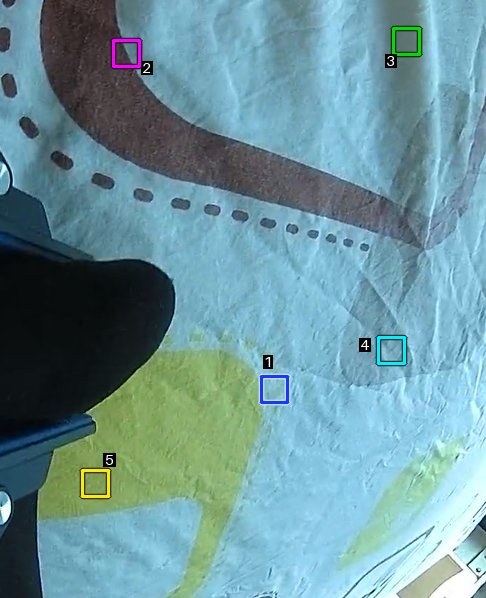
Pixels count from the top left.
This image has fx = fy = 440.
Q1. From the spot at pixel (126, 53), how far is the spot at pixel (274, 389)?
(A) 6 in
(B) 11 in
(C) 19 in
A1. A

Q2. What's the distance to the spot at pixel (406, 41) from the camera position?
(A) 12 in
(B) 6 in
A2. B

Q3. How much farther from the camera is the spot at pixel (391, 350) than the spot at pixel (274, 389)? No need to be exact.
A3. 2 in

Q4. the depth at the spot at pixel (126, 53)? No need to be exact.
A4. 4 in

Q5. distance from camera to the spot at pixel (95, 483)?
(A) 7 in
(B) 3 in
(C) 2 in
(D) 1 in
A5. A

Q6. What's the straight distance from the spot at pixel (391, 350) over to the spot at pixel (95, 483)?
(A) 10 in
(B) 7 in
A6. B

